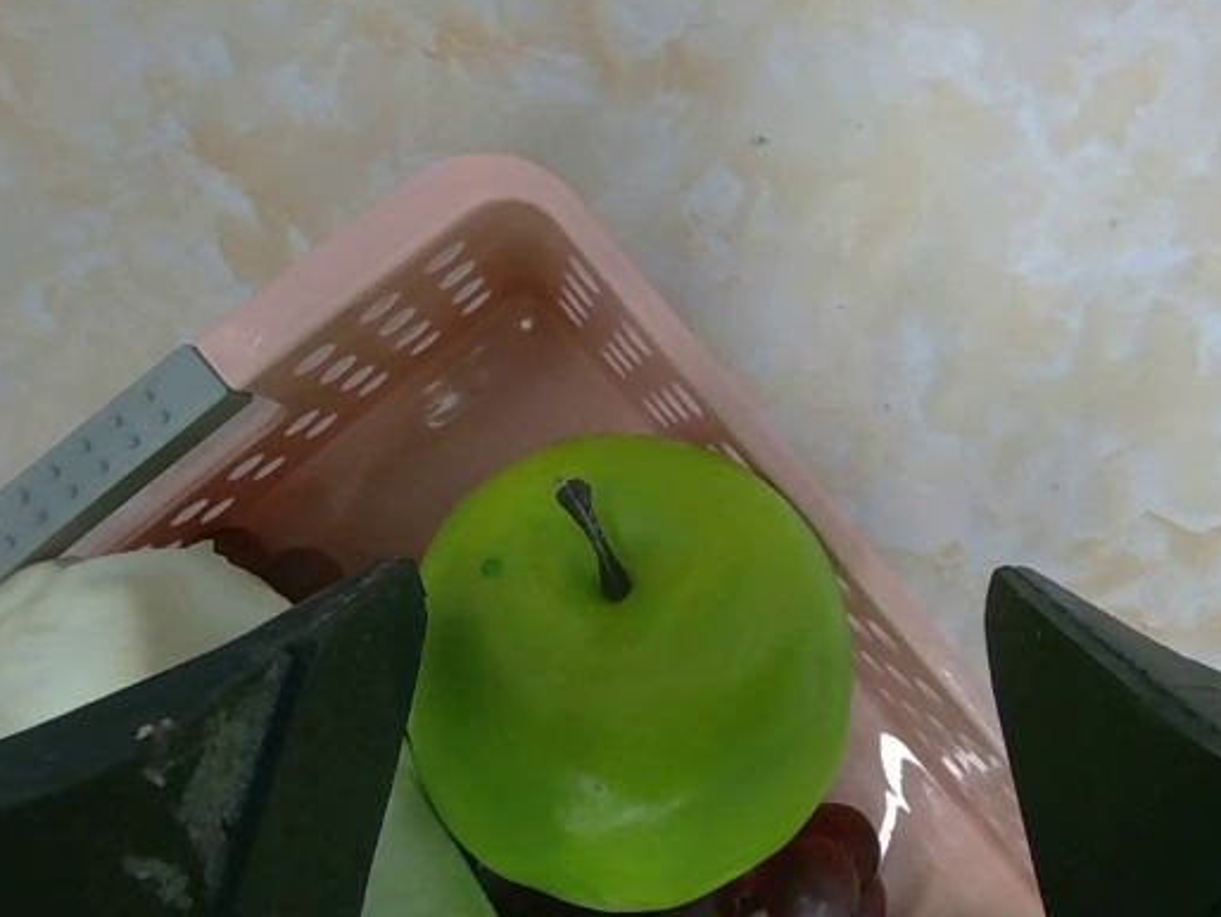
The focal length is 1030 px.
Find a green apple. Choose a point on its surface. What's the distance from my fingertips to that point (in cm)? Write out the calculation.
Where the fingertips would meet: at (696, 594), depth: about 14.9 cm
Green apple: at (633, 697), depth: about 15.0 cm
Forward = object depth - fingertip depth = 15.0 - 14.9 = 0.1 cm
Right of the fingertips: about -0.9 cm
Down from the fingertips: about 1.5 cm
Total distance = sqrt(forward^2 + right^2 + down^2) = sqrt(0.1^2 + (-0.9)^2 + 1.5^2) = 1.8 cm
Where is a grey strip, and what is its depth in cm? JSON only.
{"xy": [179, 402], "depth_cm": 16.8}
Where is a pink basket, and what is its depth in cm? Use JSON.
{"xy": [466, 355], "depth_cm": 25.3}
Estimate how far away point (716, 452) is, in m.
0.196
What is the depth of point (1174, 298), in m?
0.279
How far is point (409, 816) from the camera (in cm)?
16.0
